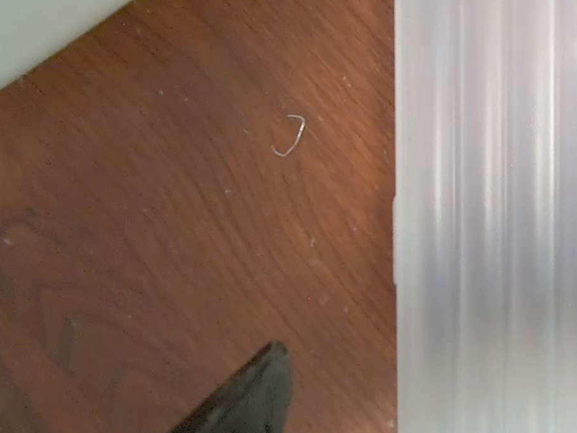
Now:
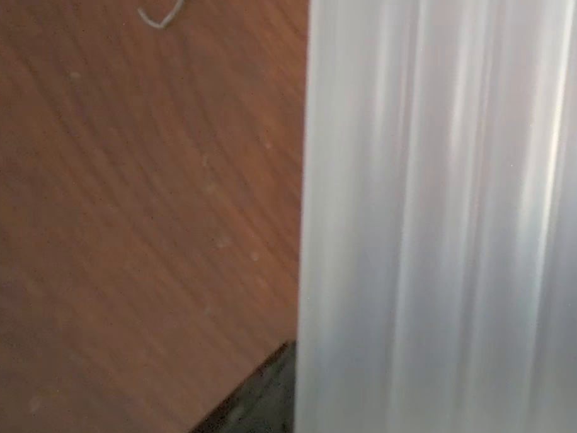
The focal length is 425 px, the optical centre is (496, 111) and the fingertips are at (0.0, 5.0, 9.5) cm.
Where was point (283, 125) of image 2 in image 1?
[364, 214]
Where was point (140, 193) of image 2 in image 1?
[268, 269]
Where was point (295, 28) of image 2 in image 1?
[371, 149]
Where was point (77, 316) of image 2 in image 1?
[220, 362]
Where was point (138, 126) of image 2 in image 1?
[267, 222]
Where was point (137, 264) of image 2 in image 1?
[264, 320]
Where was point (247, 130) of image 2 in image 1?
[340, 220]
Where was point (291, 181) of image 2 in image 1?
[370, 253]
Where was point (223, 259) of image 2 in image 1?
[324, 312]
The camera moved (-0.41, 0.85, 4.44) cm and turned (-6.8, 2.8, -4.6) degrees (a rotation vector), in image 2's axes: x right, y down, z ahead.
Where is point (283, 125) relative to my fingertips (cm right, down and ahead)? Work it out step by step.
In image 1: (364, 214)
Lens distortion: small
Without the rotation = (364, 214) rotated by (6.8, -2.8, 4.6) degrees = (338, 152)
Shift in x = 338 − 283 = 55 px
Pixels from centre = 338 − 496 = -158 px
Depth = (focal length × move right − pixels from centre × move ahead) / shift = (425 × (-0.41) − (-158) × 4.44) / 55 = (-174.25 − (-701.52)) / 55 = 527.27 / 55 = 9.6 cm
Right of the camera = (x − centre x) × depth / focal length = (283 − 496) × 9.6 / 425 = -4.8 cm
Down from the camera = (y − centre y) × depth / focal length = (125 − 111) × 9.6 / 425 = 0.3 cm
Offset = (right, down, depth) − fingertips = (-4.8, 0.3, 9.6) − (0.0, 5.0, 9.5) = (-4.8, -4.7, 0.1) cm
Would closing now pinch that exact spot? no
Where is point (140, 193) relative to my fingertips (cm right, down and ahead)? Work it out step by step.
In image 1: (268, 269)
Lens distortion: small
Without the rotation = (268, 269) rotated by (6.8, -2.8, 4.6) degrees = (239, 198)
Shift in x = 239 − 140 = 99 px
Pixels from centre = 239 − 496 = -257 px
Depth = (focal length × move right − pixels from centre × move ahead) / shift = (425 × (-0.41) − (-257) × 4.44) / 99 = (-174.25 − (-1141.08)) / 99 = 966.83 / 99 = 9.8 cm
Right of the camera ≈ -8.2 cm
Down from the camera ≈ 1.7 cm
Offset = (right, down, depth) − fingertips = (-8.2, 1.7, 9.8) − (0.0, 5.0, 9.5) = (-8.2, -3.3, 0.3) cm
Would closing now pinch that exact spot? no
